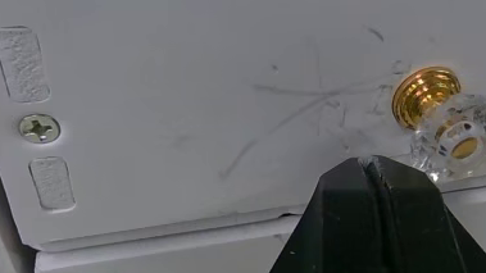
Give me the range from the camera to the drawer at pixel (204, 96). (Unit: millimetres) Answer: 86 millimetres.
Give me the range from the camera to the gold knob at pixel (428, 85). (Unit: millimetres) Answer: 96 millimetres.
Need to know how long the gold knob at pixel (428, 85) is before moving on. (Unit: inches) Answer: 0.6 inches.
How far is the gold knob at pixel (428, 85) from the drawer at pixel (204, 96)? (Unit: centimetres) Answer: 4.2 centimetres.
